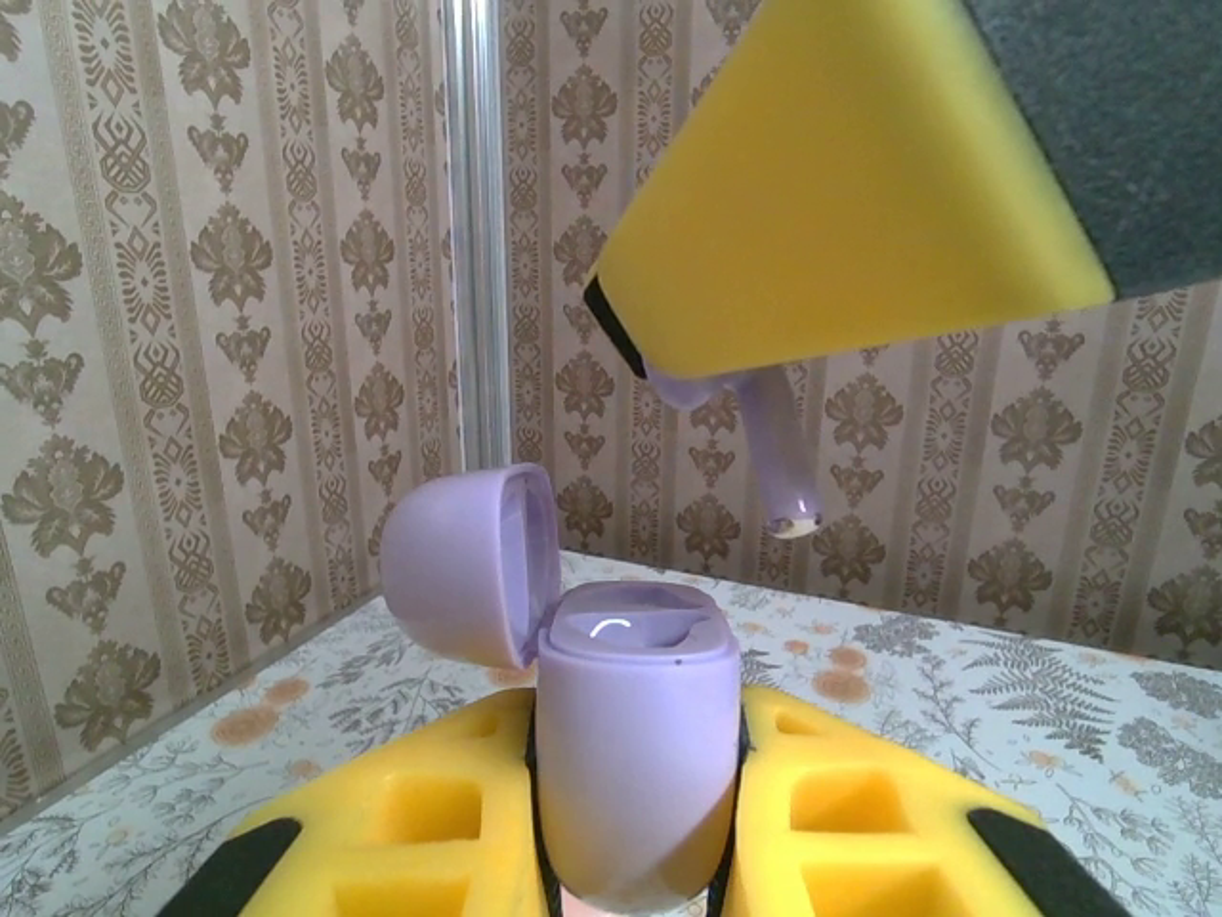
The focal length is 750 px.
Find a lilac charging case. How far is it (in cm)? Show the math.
Position in the image: (638, 696)
Edge pixels: (468, 472), (716, 866)
Size in the image = √((716 − 468)² + (866 − 472)²) = 466 px
Physical size ≈ 4.3 cm
Distance from the camera = focal length × physical size ÷ size in the image = 750 × 4.3 ÷ 466 = 6.9 cm
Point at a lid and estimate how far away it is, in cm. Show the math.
Position in the image: (468, 539)
Edge pixels: (464, 473), (475, 664)
Size in the image = √((475 − 464)² + (664 − 473)²) = 191 px
Physical size ≈ 1.9 cm
Distance from the camera = focal length × physical size ÷ size in the image = 750 × 1.9 ÷ 191 = 7.5 cm
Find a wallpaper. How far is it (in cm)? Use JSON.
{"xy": [1020, 476], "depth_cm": 63.9}
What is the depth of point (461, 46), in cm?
71.2
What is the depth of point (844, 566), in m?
0.724
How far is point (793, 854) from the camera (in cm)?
6.1
